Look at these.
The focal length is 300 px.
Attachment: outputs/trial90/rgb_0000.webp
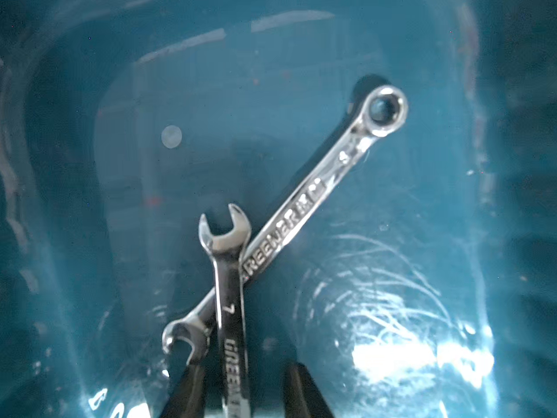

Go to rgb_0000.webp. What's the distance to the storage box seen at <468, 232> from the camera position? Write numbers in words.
Nine centimetres
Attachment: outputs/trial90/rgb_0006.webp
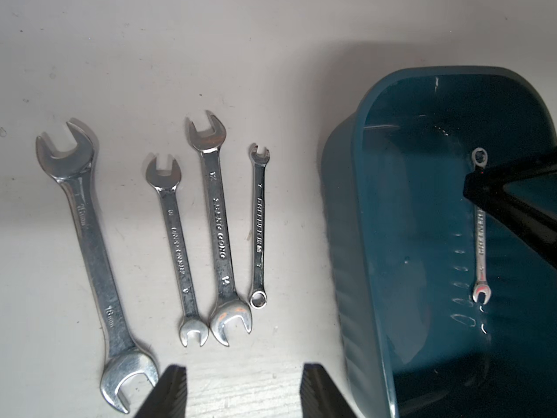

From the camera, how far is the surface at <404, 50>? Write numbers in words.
Twenty-eight centimetres
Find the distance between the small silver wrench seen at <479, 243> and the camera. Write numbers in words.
Twenty-eight centimetres
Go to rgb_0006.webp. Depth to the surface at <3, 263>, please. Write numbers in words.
Sixteen centimetres
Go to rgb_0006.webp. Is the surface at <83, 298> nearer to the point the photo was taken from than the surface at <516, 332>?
Yes
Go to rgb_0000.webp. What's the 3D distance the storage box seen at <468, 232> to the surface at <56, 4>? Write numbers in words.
Thirteen centimetres
